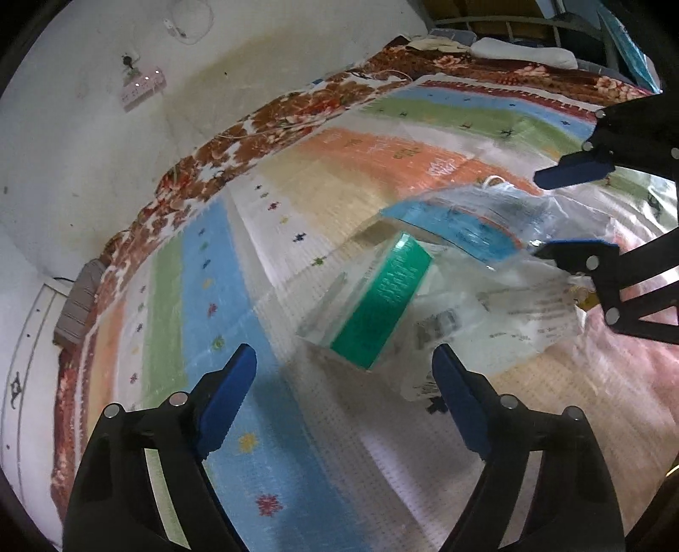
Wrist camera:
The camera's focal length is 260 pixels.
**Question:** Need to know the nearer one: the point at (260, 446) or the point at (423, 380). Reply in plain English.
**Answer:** Of the point at (260, 446) and the point at (423, 380), the one in front from the camera's view is the point at (423, 380).

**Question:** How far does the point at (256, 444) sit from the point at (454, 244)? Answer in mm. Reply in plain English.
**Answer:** The direct distance between the point at (454, 244) and the point at (256, 444) works out to 200 millimeters.

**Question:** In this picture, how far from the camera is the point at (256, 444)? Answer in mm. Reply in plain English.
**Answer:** The point at (256, 444) lies at roughly 169 millimeters from the camera.

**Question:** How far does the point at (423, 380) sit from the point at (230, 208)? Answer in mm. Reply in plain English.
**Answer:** From the point at (230, 208) to the point at (423, 380) it is 462 millimeters.

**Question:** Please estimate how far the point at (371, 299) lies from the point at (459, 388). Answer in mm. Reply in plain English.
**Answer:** The direct distance between the point at (371, 299) and the point at (459, 388) works out to 57 millimeters.

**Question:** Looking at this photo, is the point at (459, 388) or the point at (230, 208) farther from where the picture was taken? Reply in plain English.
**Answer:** Between the point at (459, 388) and the point at (230, 208), the object deeper in the scene is the point at (230, 208).

